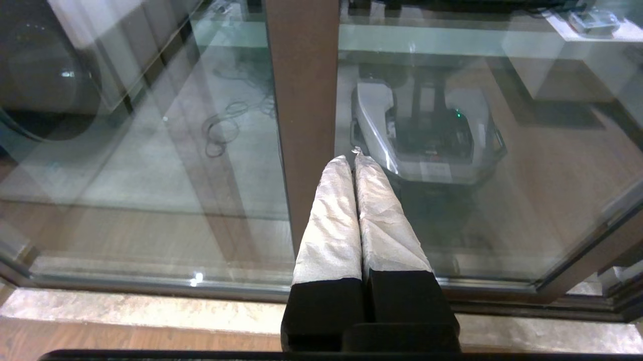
1. How far do you reckon point (192, 277) is from point (114, 331) (mm)?
187 mm
2. Say the depth of point (114, 331). (Unit: mm)
697 mm
3. What's the camera's distance to point (192, 277) (mm)?
742 mm
